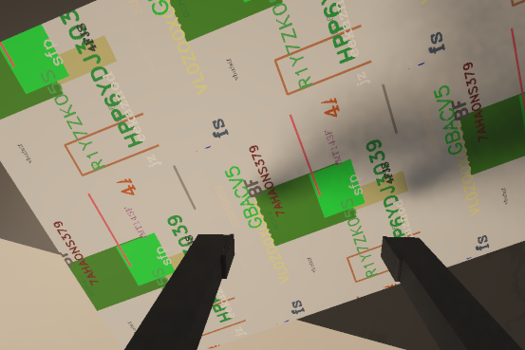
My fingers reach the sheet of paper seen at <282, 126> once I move 1.2 centimeters left, 4.7 centimeters up and 4.9 centimeters forward.
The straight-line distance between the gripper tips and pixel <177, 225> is 8.8 centimeters.
